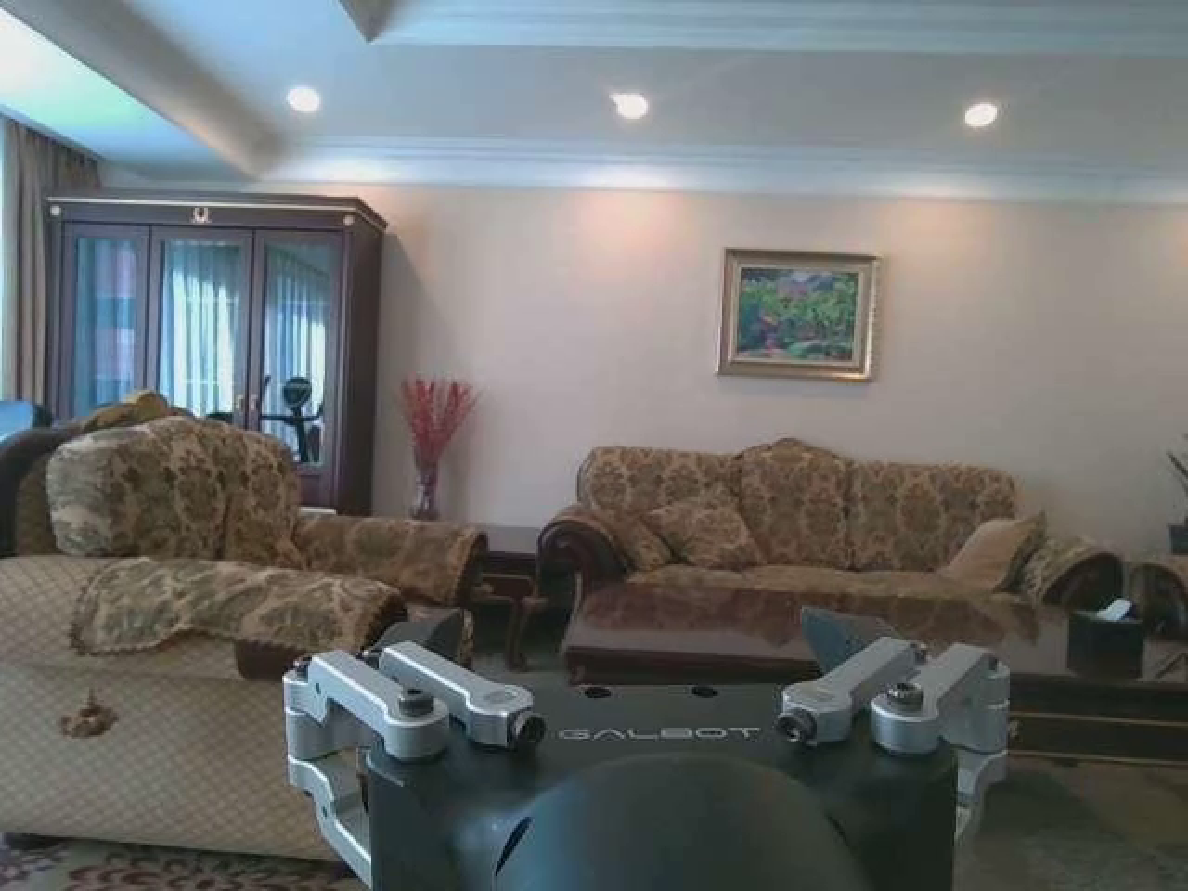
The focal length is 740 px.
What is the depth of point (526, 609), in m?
3.011
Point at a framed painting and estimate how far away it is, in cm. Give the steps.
Pixel: (797, 310)
Edge pixels: (720, 311), (877, 319)
Size in pixels = √((877 − 720)² + (319 − 311)²) = 157 px
Real size ≈ 80.8 cm
Depth = focal length × real size / size in pixels = 740 × 80.8 / 157 = 380.8 cm
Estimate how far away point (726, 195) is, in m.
3.799
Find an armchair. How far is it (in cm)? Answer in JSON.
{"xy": [167, 613], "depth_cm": 145.5}
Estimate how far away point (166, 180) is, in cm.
400.8
